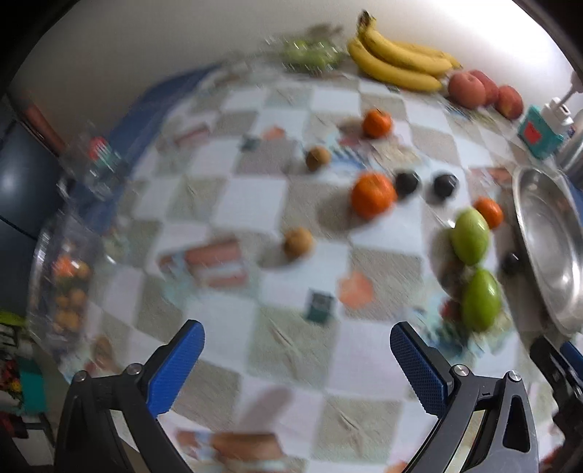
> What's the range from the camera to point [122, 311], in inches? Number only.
7.3
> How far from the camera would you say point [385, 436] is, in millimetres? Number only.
125
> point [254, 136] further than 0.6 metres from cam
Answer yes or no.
No.
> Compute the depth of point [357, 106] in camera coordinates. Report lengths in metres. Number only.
0.265
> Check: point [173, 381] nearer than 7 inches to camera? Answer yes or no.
Yes.
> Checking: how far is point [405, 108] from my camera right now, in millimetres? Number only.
259
